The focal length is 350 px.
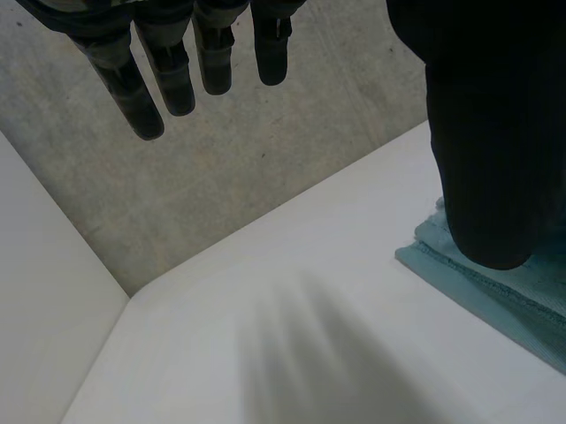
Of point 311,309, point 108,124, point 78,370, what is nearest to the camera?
point 311,309

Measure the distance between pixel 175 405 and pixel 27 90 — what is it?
566 mm

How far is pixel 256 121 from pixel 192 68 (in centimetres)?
14.0

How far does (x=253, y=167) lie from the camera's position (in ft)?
2.150

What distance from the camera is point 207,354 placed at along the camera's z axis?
1.071ft

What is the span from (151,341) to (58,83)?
453 mm

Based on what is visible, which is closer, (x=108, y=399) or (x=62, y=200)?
(x=108, y=399)

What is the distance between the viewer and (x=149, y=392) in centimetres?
32.3

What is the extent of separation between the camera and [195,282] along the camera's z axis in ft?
1.736

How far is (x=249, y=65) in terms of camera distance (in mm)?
614

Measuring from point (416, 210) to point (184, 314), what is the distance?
1.007ft

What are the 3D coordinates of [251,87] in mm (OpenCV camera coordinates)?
(-58, -230, 623)

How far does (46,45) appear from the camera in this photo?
55.5cm

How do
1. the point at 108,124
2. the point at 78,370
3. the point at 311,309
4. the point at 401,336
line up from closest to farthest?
the point at 401,336, the point at 311,309, the point at 78,370, the point at 108,124

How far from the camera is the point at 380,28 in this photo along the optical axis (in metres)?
0.639

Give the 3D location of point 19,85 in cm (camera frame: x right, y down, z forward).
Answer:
(-43.1, -21.2, 56.2)

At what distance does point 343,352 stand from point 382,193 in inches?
10.69

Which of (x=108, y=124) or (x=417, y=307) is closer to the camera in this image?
(x=417, y=307)

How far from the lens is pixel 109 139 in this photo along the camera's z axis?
0.602m

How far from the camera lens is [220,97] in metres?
0.617

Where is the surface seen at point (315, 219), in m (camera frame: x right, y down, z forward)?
(0.045, 0.007, 0.503)

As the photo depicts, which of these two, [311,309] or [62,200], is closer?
[311,309]

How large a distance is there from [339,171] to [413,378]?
0.519m
